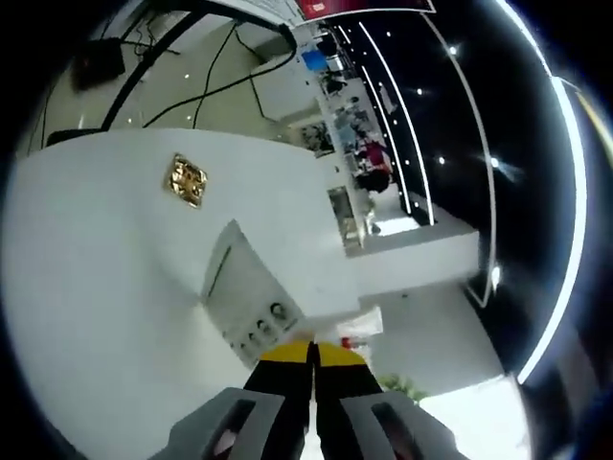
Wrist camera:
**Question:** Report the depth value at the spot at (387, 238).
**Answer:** About 120.7in from the camera.

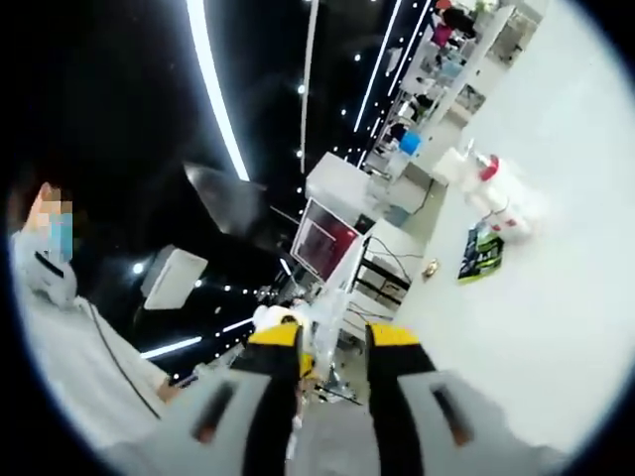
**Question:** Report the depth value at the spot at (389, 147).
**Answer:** About 181.3in from the camera.

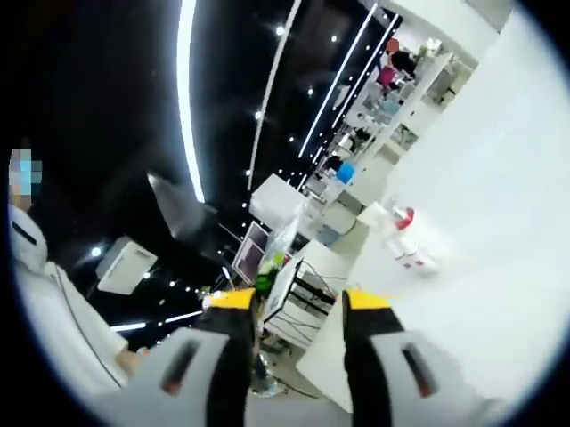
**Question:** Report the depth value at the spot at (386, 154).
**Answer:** About 108.5in from the camera.

